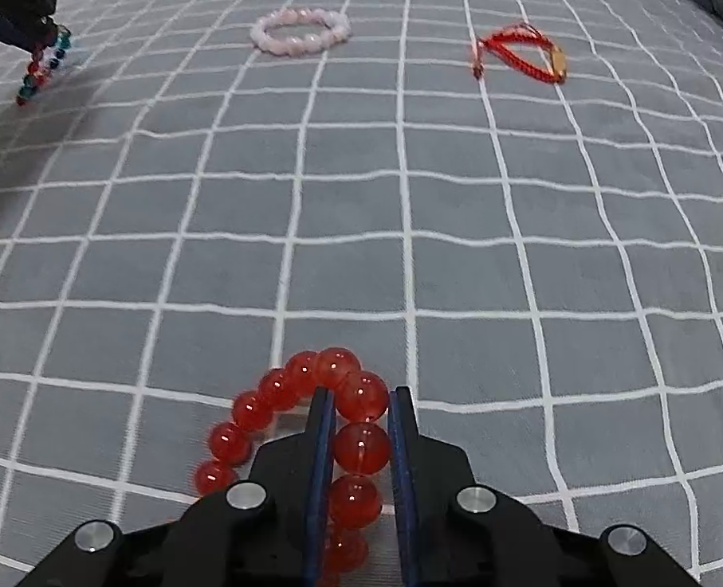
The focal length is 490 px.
### distance camera point (564, 59)
[cm] Answer in a sentence.
The depth is 29.6 cm.

### distance camera point (136, 282)
[cm] Answer in a sentence.
The depth is 19.1 cm.

### distance camera point (237, 462)
[cm] Answer in a sentence.
The depth is 14.0 cm.

